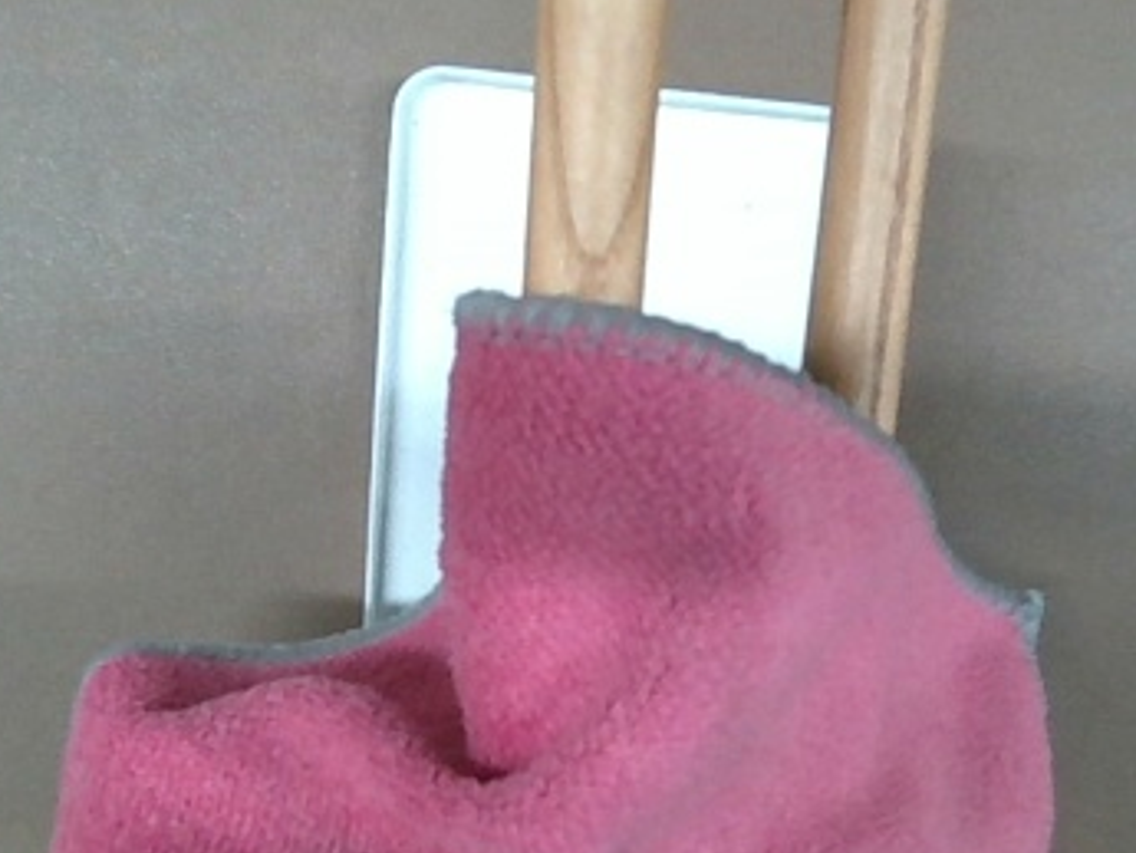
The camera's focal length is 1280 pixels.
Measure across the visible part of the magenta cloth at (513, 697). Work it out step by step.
Real size ≈ 15.1 cm
Opposite edges: (85, 685), (1042, 713)
Size in pixels = √((1042 − 85)² + (713 − 685)²) = 957 px
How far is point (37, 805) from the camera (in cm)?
28.9
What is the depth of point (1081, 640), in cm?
30.7
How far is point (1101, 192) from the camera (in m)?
0.289
